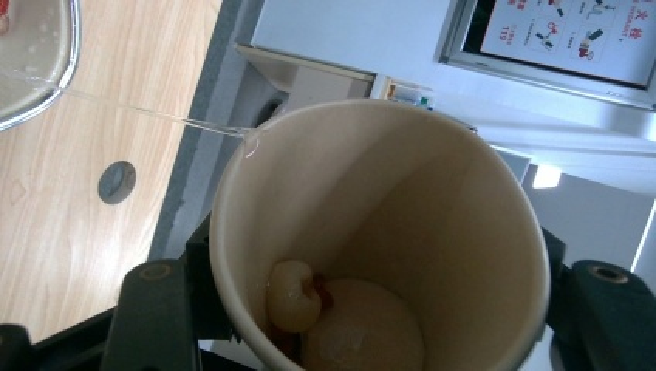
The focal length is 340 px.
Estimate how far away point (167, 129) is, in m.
0.41
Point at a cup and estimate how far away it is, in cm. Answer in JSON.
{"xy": [367, 190], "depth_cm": 12.6}
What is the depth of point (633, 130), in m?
1.28
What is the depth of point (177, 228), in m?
1.56
